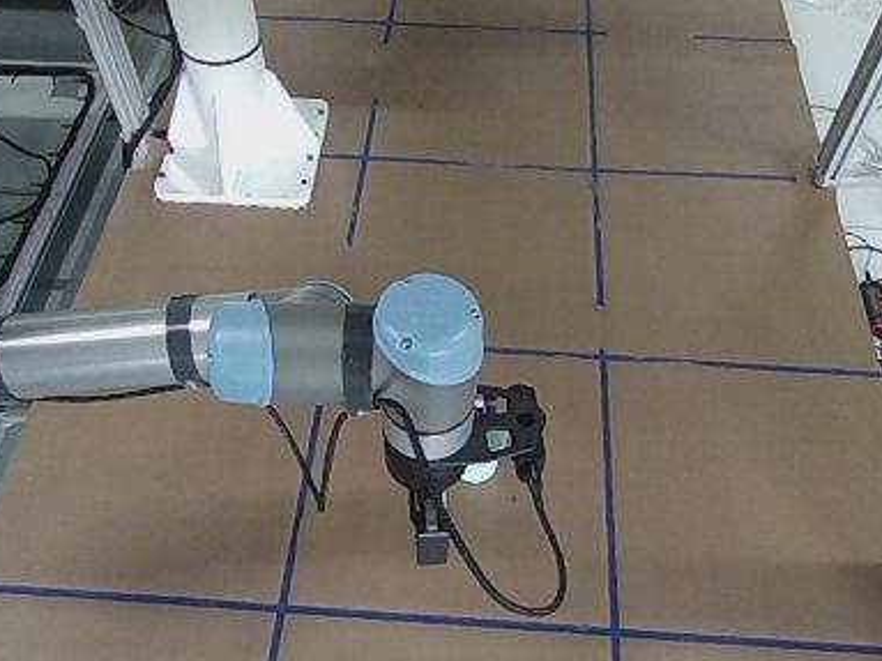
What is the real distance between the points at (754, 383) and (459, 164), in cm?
61.6
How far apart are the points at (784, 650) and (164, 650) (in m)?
0.725
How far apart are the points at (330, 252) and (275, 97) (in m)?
0.273
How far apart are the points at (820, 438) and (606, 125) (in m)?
0.690
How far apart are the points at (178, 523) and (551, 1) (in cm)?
130.9
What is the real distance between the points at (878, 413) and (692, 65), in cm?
80.4
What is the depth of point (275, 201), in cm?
140.9
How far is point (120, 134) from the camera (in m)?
1.476
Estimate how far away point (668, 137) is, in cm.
151.8
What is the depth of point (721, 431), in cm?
116.6
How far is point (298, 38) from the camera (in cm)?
168.7
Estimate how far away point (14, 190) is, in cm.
245.9
